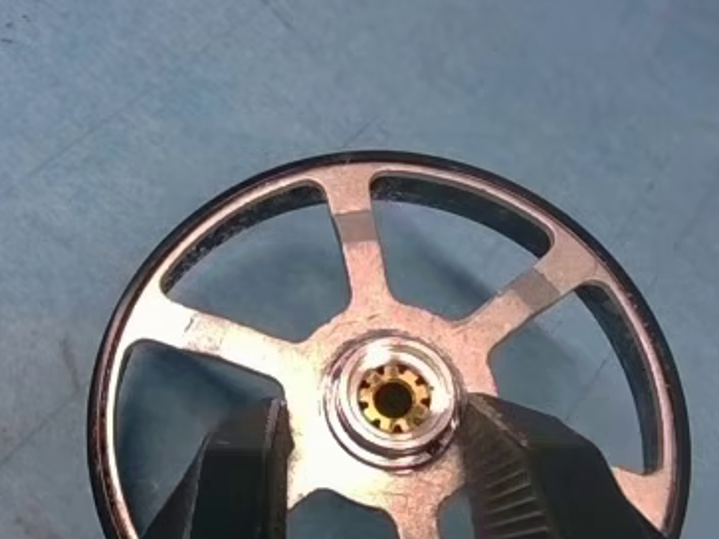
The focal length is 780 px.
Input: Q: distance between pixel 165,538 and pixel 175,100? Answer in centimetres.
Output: 10.9cm.
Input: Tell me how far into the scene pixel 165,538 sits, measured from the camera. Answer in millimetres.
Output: 69mm.
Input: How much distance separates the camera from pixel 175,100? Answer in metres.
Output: 0.158m.
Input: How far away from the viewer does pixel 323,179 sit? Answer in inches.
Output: 4.4in.
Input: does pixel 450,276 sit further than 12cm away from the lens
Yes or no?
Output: Yes.
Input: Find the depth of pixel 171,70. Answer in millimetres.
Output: 162mm.
